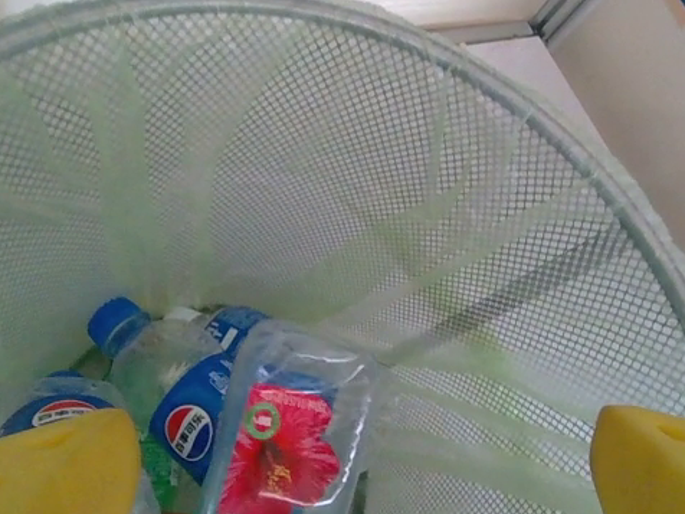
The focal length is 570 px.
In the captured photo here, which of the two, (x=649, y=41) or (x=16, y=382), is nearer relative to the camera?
(x=16, y=382)

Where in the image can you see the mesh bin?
(396,169)

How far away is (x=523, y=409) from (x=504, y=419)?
0.01m

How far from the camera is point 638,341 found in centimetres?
20.4

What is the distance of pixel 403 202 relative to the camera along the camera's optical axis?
25.8cm

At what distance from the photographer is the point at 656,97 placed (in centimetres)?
64.2

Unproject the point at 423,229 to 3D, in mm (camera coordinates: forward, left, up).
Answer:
(265, -38, 13)

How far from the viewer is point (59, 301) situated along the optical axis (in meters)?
0.26

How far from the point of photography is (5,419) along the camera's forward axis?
25.1cm

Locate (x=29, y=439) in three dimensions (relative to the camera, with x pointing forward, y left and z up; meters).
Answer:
(0.082, 0.044, -0.026)

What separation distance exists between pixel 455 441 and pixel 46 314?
207 millimetres

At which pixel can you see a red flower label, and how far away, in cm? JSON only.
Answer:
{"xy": [275, 458], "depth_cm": 20.9}

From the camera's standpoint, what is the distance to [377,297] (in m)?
0.32

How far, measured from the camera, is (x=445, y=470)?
301 millimetres

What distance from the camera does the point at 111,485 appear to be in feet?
0.29

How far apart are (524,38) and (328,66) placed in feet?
1.96

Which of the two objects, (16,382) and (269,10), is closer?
(269,10)

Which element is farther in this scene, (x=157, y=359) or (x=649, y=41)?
(x=649, y=41)

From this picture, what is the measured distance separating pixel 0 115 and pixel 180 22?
0.06 m
